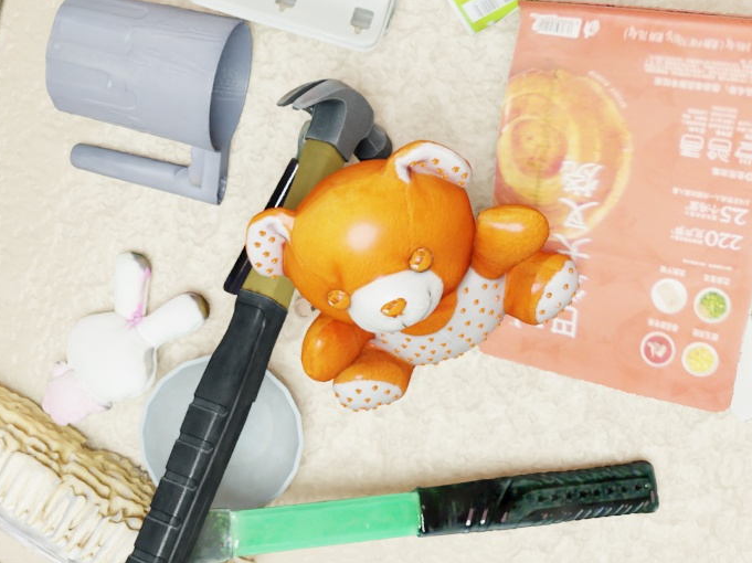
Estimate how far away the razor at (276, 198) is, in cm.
66.2
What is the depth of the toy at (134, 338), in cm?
66.1
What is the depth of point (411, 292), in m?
0.511
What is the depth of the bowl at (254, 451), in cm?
66.5
